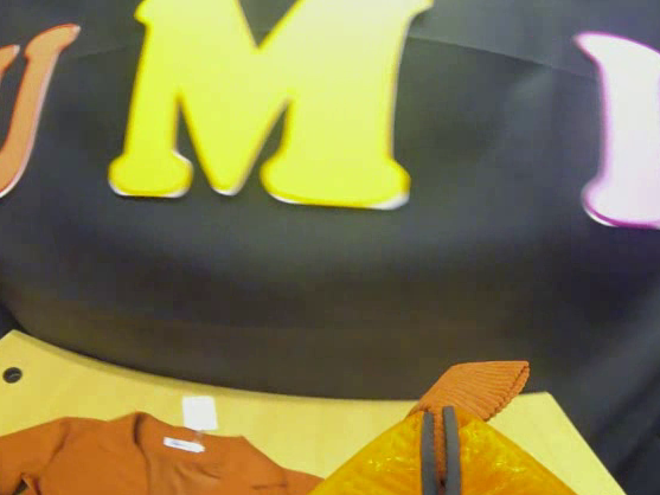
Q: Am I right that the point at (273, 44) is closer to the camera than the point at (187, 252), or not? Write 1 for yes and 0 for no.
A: 1
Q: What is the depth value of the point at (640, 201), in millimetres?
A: ~360 mm
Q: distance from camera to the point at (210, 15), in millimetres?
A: ~344 mm
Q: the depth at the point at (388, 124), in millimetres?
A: ~364 mm
